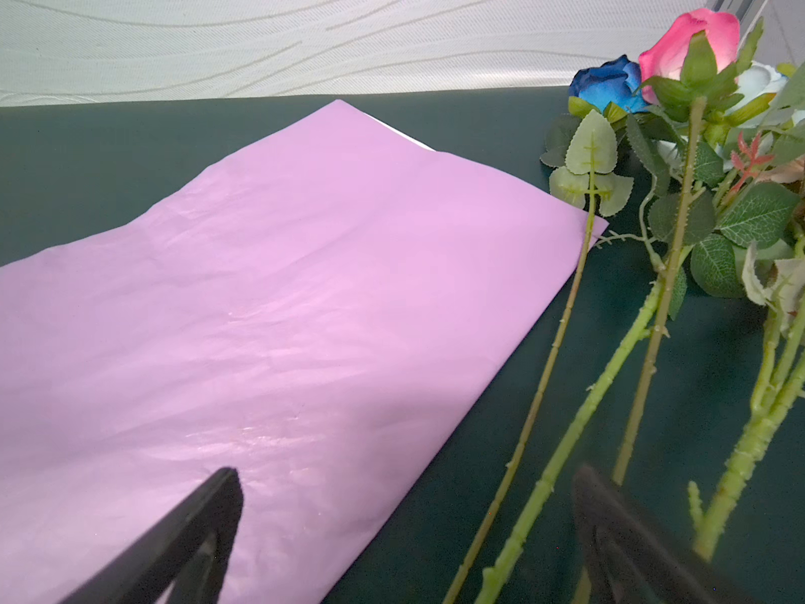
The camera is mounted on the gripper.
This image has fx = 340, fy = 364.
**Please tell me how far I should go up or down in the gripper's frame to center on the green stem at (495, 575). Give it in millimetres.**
down: 64 millimetres

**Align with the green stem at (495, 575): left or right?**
right

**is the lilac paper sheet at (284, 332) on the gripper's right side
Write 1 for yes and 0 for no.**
0

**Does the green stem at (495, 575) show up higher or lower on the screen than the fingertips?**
lower

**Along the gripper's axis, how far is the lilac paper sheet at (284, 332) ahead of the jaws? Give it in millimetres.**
105 millimetres

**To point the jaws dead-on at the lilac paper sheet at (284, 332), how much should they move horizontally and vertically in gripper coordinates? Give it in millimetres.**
left: 64 millimetres, down: 20 millimetres

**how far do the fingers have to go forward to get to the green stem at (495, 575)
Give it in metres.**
0.009 metres

